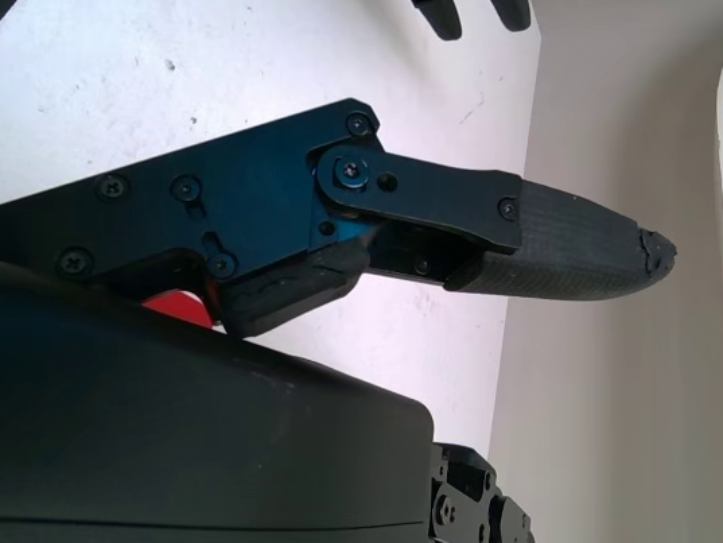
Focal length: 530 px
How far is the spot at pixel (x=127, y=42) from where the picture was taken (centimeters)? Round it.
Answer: 24 centimeters
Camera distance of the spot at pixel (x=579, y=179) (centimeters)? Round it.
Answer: 79 centimeters
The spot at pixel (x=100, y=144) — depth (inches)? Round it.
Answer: 9 inches
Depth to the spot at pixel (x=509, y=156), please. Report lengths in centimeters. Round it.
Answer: 76 centimeters
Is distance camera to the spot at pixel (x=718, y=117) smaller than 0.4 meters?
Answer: no
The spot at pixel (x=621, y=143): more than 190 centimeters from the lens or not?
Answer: no
